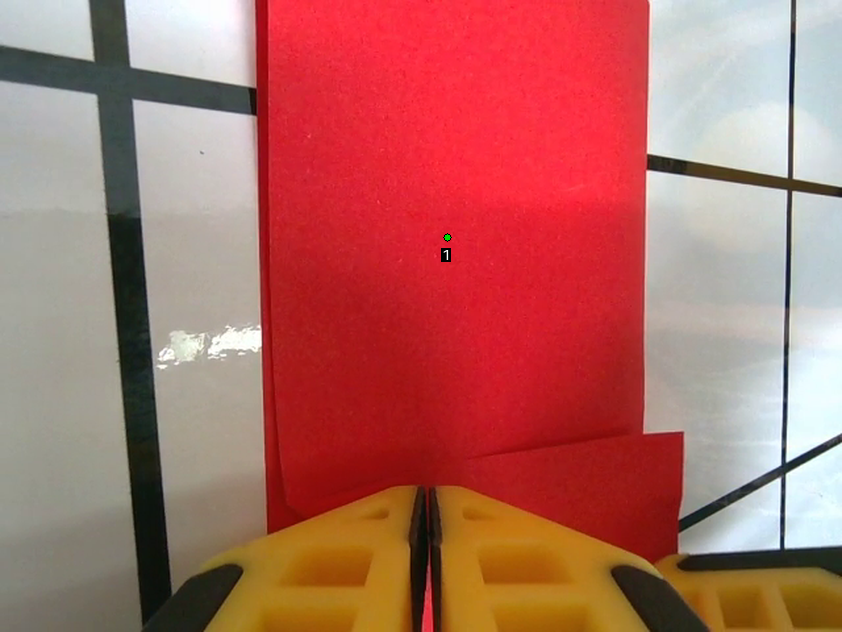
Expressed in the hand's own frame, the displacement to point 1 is 0.4 cm to the right, 4.3 cm up and 2.4 cm forward.
